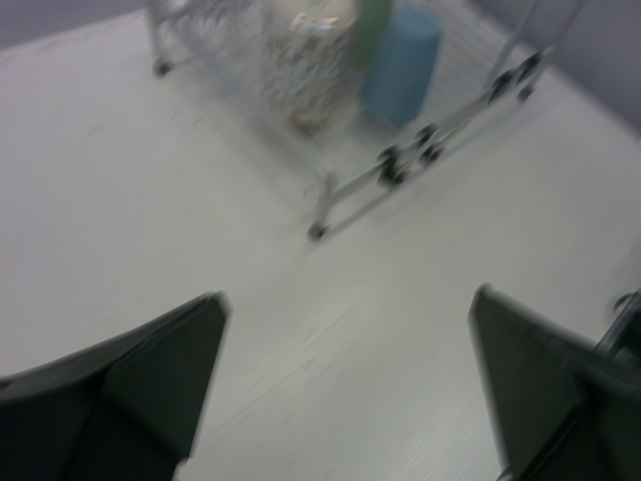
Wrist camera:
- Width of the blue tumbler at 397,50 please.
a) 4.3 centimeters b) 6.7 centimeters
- b
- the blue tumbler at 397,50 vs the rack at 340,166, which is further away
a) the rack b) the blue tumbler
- a
